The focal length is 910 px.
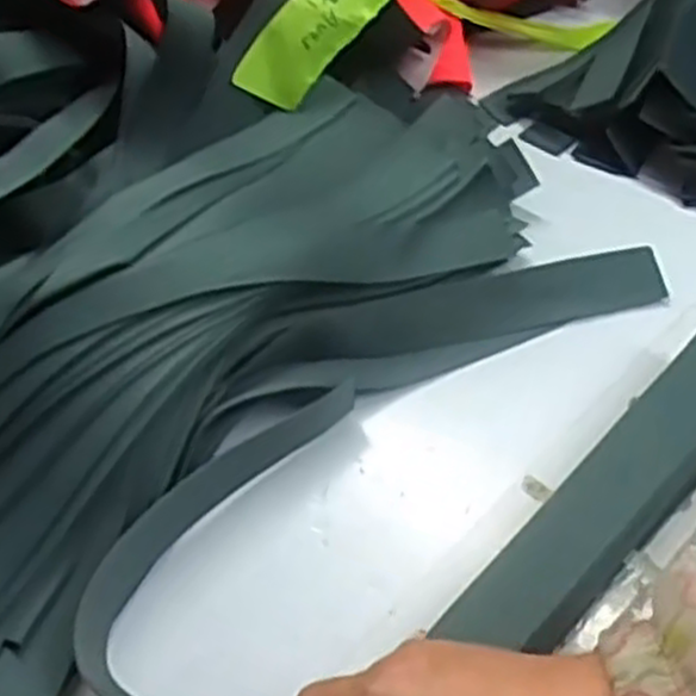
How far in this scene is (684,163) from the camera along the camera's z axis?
0.598m

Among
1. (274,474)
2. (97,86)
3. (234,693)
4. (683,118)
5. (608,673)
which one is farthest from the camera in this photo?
(97,86)

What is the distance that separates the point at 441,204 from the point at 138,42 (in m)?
0.239

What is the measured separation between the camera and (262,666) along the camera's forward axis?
1.482ft

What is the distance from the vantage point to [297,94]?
64.7cm

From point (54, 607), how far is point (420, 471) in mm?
201

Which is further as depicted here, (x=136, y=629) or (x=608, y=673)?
(x=136, y=629)

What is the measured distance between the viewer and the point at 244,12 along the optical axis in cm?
63.3

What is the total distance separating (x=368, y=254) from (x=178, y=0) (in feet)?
0.752

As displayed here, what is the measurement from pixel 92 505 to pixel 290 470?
0.362ft

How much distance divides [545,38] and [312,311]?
0.351 m

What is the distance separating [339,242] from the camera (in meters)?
0.539

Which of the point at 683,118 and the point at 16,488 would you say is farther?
the point at 683,118

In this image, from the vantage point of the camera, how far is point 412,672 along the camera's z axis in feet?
1.076

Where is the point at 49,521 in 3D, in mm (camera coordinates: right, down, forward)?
(-152, 88, 474)

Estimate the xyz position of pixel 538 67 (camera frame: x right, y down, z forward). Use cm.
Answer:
(15.7, -23.1, 73.9)

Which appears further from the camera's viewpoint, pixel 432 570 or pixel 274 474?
pixel 274 474

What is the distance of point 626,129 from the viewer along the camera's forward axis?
61.2 centimetres

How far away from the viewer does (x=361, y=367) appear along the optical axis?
0.544 metres

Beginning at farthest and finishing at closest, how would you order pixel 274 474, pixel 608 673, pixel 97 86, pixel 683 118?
1. pixel 97 86
2. pixel 683 118
3. pixel 274 474
4. pixel 608 673

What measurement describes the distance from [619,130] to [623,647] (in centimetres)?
40.5

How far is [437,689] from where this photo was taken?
31.9 cm

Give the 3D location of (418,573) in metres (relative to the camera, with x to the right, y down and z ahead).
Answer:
(0.038, 0.117, 0.473)
